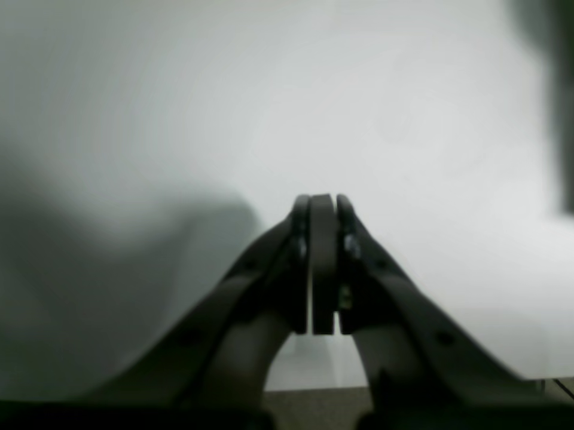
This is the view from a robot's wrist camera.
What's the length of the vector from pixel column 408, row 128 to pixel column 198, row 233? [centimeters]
approx. 12.7cm

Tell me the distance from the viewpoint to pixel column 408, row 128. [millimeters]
approx. 159mm

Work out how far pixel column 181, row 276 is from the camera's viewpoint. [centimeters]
approx. 19.2cm

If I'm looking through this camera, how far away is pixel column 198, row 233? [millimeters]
approx. 189mm

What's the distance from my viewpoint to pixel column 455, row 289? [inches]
approx. 6.0in

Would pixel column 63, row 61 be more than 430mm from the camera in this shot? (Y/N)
N

